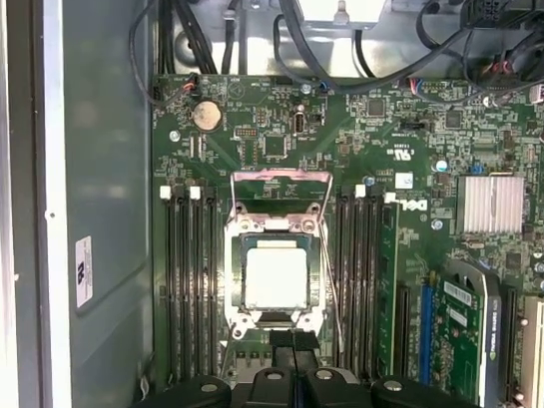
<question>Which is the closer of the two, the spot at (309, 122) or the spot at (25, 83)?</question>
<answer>the spot at (25, 83)</answer>
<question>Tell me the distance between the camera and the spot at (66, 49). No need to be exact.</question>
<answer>14 centimetres</answer>
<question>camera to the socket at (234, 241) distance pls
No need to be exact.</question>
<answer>29 centimetres</answer>
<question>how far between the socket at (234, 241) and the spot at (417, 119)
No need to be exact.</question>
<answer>16 centimetres</answer>
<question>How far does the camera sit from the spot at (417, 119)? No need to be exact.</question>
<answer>29 centimetres</answer>
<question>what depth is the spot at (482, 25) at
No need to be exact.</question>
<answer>24 centimetres</answer>
